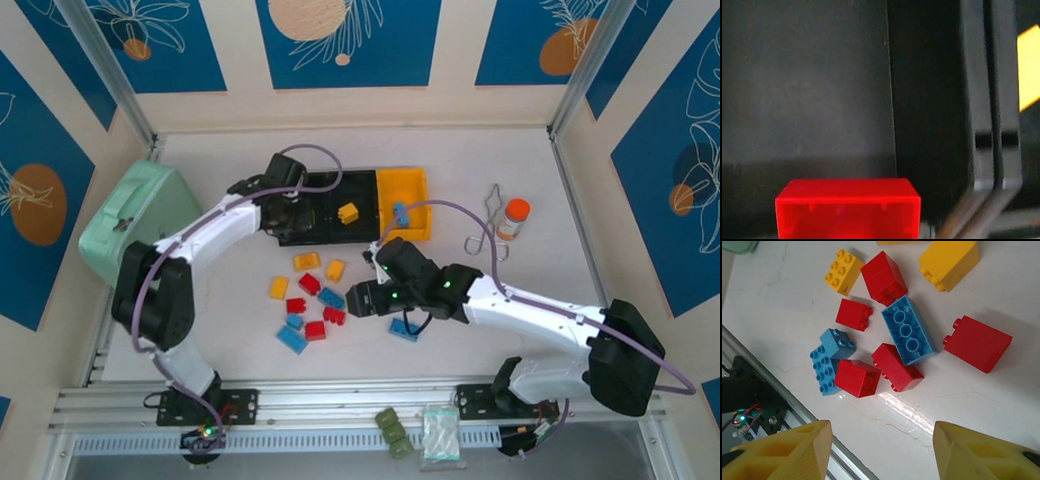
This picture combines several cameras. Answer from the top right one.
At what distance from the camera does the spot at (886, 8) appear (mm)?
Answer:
199 mm
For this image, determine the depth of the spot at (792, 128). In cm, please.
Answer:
18.0 cm
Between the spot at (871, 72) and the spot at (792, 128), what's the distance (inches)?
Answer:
2.1 in
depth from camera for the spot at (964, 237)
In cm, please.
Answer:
15.1 cm
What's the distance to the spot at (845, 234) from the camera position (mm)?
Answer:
64 mm
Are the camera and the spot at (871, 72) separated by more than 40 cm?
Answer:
no
